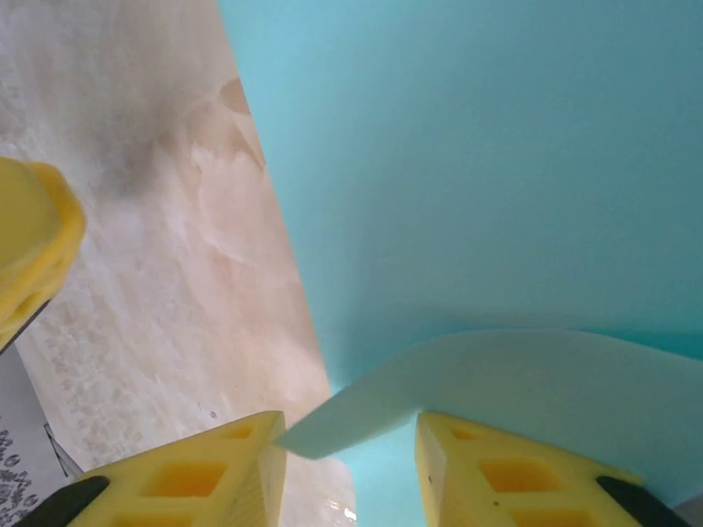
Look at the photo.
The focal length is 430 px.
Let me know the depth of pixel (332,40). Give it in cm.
~7.4 centimeters
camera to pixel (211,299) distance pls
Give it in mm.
~132 millimeters
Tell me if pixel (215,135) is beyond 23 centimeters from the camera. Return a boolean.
false
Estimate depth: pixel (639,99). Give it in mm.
~48 millimeters
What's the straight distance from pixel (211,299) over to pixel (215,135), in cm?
~5.1 centimeters
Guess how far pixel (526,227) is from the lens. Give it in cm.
~6.0 centimeters
